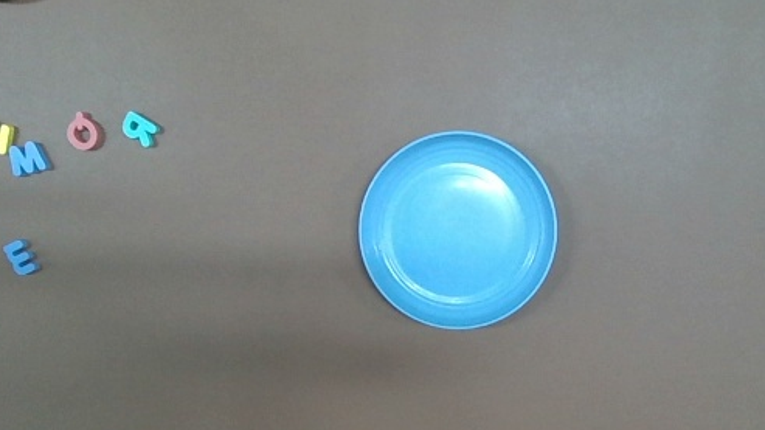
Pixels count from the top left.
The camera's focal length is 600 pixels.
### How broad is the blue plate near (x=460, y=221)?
I'd estimate 0.196 m.

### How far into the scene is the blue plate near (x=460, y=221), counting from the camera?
Somewhere near 0.612 m.

